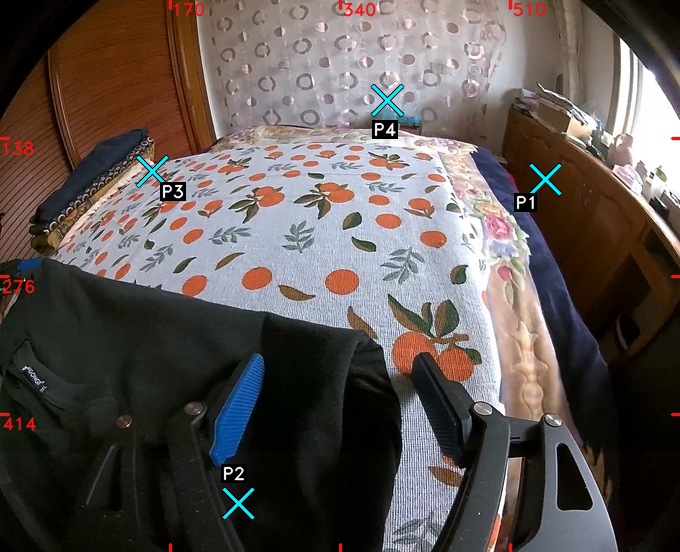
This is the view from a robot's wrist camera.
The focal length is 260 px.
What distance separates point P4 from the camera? about 151.4 centimeters
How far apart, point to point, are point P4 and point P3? about 177.8 centimeters
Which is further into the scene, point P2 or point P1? point P1
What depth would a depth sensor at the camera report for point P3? about 35.2 centimeters
